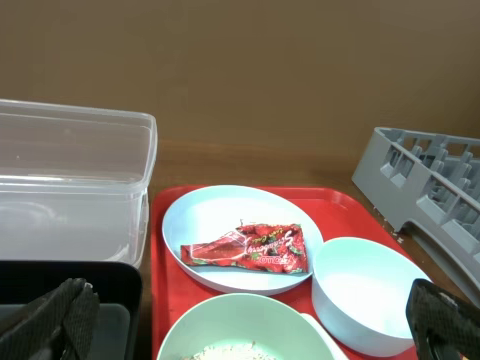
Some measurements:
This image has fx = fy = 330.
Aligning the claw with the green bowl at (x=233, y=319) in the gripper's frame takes 1.5 centimetres to the left and 13.8 centimetres down.
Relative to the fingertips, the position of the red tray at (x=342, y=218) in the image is higher.
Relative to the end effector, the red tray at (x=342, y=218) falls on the right.
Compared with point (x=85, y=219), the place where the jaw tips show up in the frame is lower.
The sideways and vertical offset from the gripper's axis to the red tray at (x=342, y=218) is 12.8 centimetres to the right and 18.0 centimetres down.
